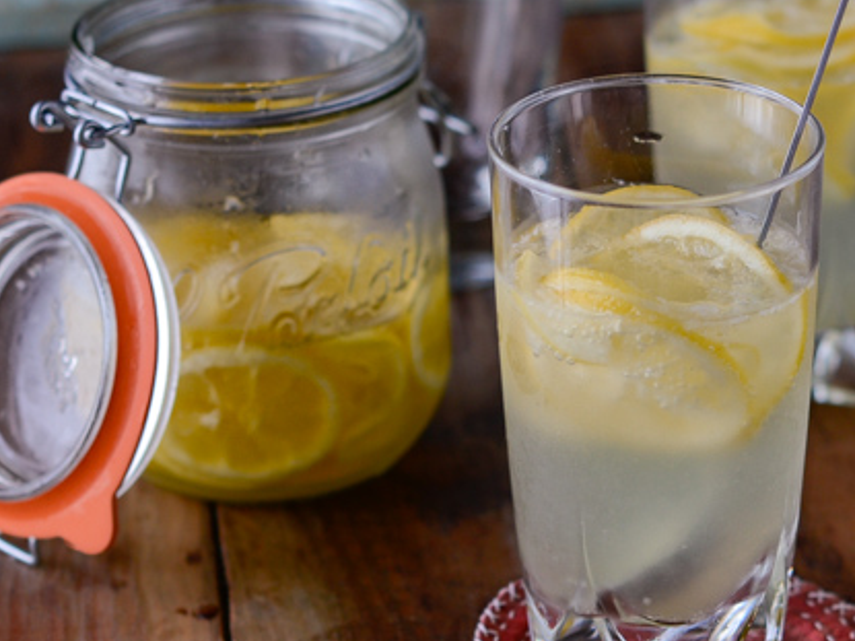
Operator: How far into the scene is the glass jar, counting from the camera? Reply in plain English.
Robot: Approximately 68.2 cm.
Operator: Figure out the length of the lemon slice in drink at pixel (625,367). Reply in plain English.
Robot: About 6.0 cm, I think.
